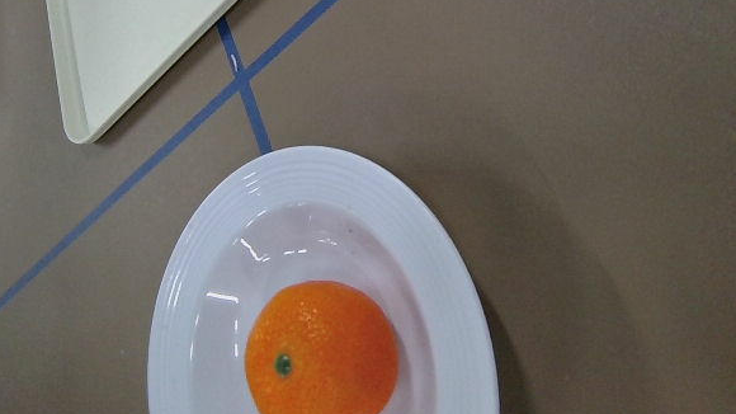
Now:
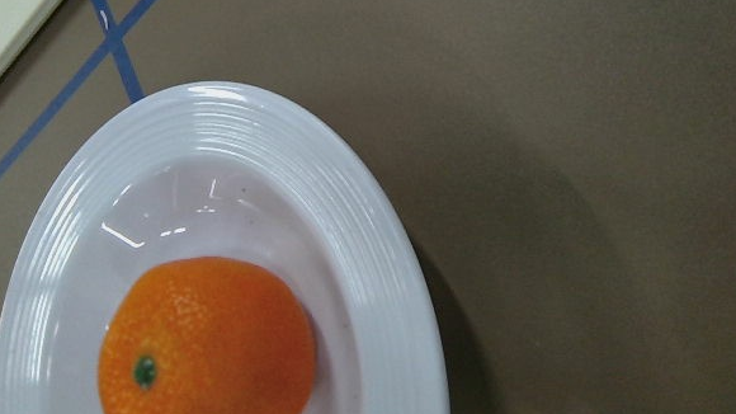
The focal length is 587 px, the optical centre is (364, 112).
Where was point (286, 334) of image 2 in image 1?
[380, 348]
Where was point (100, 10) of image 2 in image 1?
[231, 54]
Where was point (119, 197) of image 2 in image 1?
[252, 222]
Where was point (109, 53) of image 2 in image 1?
[238, 92]
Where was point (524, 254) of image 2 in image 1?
[562, 311]
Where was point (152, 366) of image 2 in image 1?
[289, 362]
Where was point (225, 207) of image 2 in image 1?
[333, 239]
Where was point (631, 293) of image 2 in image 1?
[638, 353]
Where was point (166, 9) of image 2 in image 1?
[288, 64]
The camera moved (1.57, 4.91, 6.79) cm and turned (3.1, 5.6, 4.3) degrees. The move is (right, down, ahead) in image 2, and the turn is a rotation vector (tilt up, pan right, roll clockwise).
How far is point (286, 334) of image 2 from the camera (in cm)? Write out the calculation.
Same point in image 1: (380, 348)
Lens distortion: small
Corrected for the turn = (380, 348) rotated by (-3.1, -5.6, -4.3) degrees = (342, 386)
Shift in x = 342 - 286 = 56 px
Pixels from centre = 342 - 364 = -22 px
Depth = (focal length × move right - pixels from centre × move ahead) / shift = (587 × 1.57 - (-22) × 6.79) / 56 = (921.59 - (-149.38)) / 56 = 1070.97 / 56 = 19.1 cm
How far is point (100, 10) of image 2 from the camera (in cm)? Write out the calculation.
Same point in image 1: (231, 54)
Lens distortion: small
Corrected for the turn = (231, 54) rotated by (-3.1, -5.6, -4.3) degrees = (167, 97)
Shift in y = 97 - 10 = 87 px
Pixels from centre = 97 - 112 = -15 px
Depth = (focal length × move down - pixels from centre × move ahead) / shift = (587 × 4.91 - (-15) × 6.79) / 87 = (2882.17 - (-101.85)) / 87 = 2984.02 / 87 = 34.3 cm
